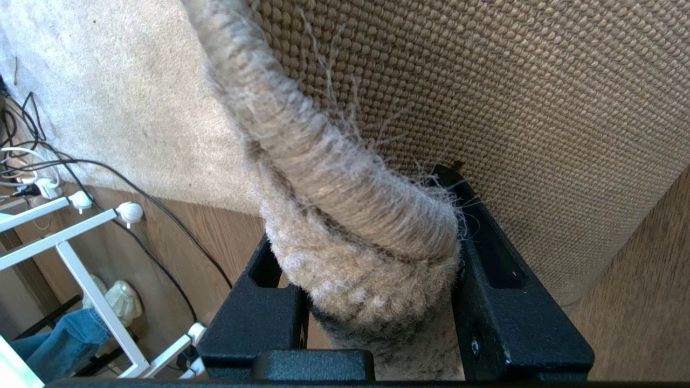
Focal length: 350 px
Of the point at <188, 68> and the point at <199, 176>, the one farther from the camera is the point at <199, 176>.
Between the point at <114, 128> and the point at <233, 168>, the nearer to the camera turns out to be the point at <233, 168>.
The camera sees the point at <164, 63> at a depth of 518 mm.
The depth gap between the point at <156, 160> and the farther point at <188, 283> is 169 mm.
